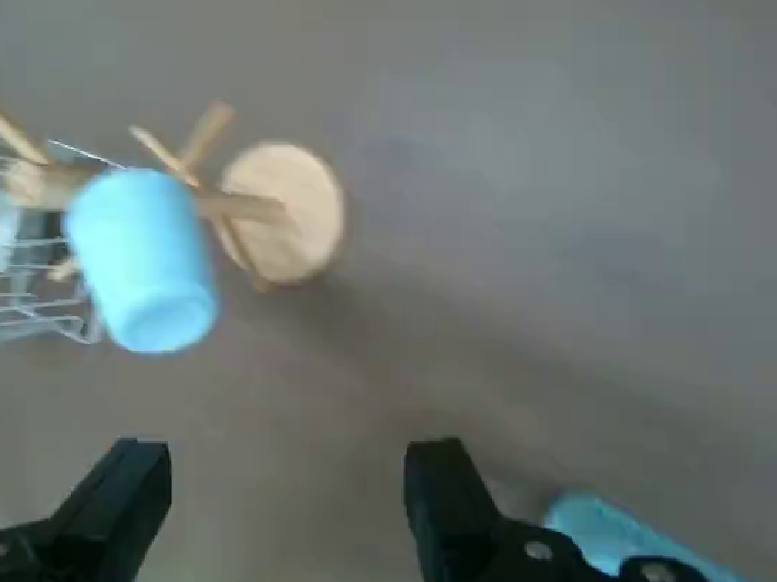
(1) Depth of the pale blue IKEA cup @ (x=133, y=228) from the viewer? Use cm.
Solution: 29.2 centimetres
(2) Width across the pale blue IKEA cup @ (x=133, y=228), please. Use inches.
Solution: 2.6 inches
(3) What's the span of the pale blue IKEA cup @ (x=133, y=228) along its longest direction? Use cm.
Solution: 10.6 centimetres
